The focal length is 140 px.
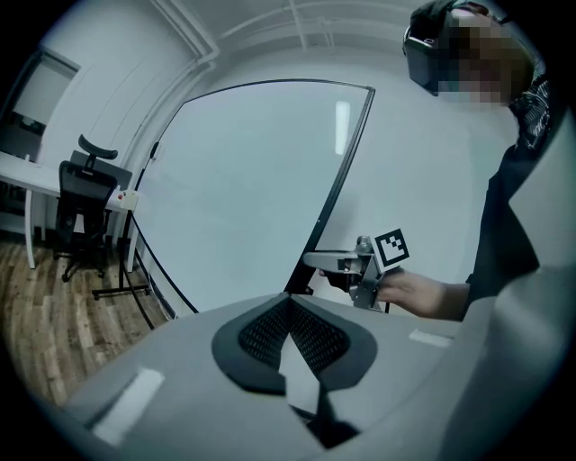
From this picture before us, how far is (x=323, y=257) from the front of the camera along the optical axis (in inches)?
9.75

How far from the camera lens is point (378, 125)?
57.5cm

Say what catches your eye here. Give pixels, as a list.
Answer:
- desk (17,171)
- office chair (86,194)
- stand leg (122,287)
- whiteboard (252,180)

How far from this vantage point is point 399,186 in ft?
1.732

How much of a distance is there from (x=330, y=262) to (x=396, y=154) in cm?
72.3

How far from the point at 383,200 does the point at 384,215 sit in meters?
0.073

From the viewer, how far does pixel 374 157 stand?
0.576 m

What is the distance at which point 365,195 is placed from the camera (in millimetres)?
579

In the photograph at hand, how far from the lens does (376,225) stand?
0.554 m

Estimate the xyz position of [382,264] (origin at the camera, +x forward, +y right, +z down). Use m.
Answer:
(0.196, 0.159, 0.056)

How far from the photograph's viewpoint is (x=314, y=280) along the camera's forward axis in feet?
2.007

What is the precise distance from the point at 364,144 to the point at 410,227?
0.480 meters

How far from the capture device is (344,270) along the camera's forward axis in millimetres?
229

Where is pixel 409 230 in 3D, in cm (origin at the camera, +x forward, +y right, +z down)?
(50.3, 55.8, -0.2)
